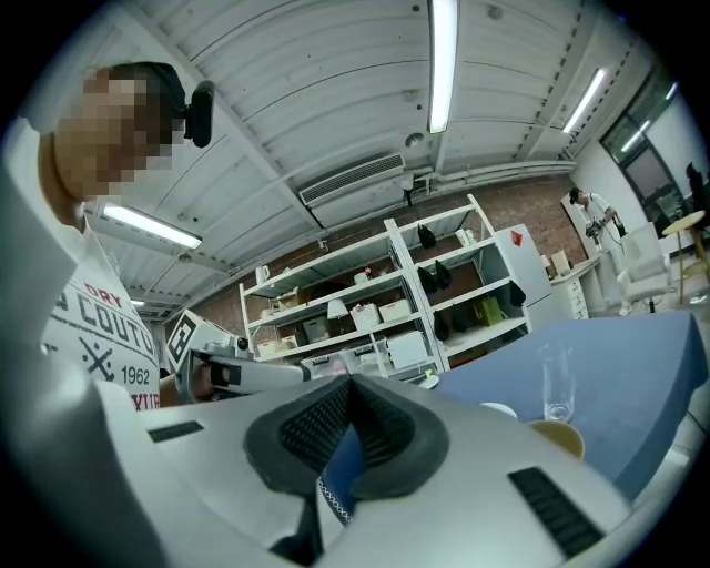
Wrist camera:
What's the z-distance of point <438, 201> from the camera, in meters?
Around 2.19 m.
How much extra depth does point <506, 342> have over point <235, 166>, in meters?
Around 0.32 m.
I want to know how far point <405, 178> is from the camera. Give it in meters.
Around 1.77 m.
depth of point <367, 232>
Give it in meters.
Around 2.32 m.
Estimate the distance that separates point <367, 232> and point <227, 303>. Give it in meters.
Around 2.76 m.
